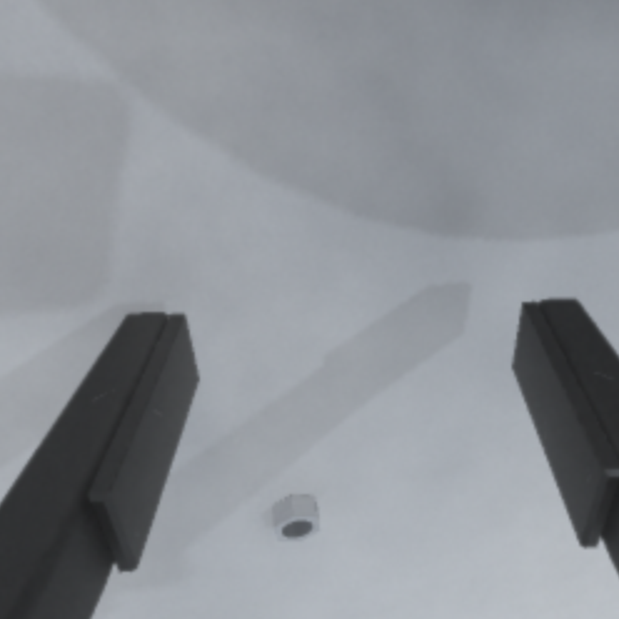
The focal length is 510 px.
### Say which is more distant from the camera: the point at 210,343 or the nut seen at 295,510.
the nut seen at 295,510

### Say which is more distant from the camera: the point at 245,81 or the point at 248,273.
the point at 248,273

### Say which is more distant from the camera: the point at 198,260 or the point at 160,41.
the point at 198,260

